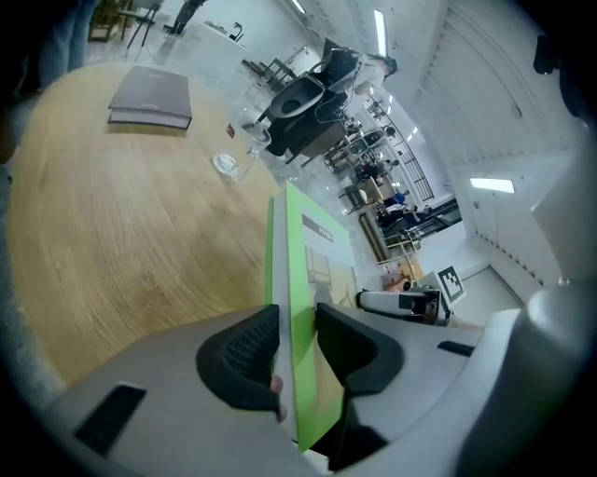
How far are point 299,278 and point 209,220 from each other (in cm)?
16.9

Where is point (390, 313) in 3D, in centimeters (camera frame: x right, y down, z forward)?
(11.1, 9.2, 13.8)

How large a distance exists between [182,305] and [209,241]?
3.60 inches

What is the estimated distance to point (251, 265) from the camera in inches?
8.68

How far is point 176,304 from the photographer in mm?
126

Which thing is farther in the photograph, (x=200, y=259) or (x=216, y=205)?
(x=216, y=205)

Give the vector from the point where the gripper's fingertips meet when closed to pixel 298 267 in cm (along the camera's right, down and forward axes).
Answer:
(-0.7, -2.8, 0.3)

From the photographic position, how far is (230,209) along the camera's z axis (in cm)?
23.1

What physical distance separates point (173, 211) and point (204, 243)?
63 millimetres

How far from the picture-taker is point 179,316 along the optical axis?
0.403 feet

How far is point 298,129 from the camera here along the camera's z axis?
116.0 cm

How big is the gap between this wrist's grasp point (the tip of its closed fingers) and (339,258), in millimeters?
65

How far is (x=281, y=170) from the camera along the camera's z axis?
1.407 metres

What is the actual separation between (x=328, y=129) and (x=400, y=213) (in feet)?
13.134

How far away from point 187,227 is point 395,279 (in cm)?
358.4

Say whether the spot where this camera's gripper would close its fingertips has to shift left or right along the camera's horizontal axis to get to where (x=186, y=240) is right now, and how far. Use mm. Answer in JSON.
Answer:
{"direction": "left", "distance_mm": 154}

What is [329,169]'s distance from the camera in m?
3.149

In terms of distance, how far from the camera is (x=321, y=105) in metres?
0.913

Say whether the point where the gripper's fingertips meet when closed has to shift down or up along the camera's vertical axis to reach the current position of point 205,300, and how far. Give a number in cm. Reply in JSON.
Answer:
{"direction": "down", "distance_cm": 2.8}

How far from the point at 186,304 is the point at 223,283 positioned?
0.182 feet

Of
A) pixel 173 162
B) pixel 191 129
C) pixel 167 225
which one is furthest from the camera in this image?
pixel 191 129

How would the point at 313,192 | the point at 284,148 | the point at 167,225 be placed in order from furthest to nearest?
the point at 313,192 → the point at 284,148 → the point at 167,225

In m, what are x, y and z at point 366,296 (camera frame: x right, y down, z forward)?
(0.088, 0.077, 0.161)

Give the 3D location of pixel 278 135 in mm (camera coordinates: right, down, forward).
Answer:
(-178, -990, 1210)

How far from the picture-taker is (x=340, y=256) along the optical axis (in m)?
0.157

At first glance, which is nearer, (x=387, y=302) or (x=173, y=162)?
(x=387, y=302)

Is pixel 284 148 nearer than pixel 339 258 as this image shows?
No
